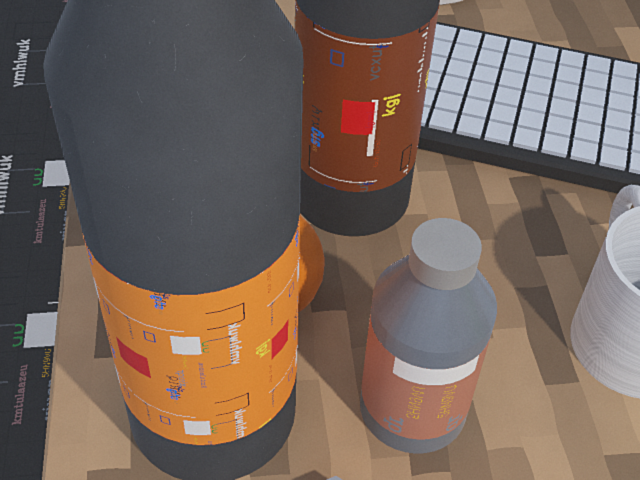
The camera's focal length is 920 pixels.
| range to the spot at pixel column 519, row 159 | 60.7 centimeters |
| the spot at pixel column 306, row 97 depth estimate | 51.0 centimeters |
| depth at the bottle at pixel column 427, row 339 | 40.6 centimeters |
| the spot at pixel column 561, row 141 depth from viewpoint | 61.2 centimeters |
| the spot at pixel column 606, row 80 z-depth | 65.5 centimeters |
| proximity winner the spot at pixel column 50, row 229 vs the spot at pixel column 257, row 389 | The spot at pixel column 257, row 389 |
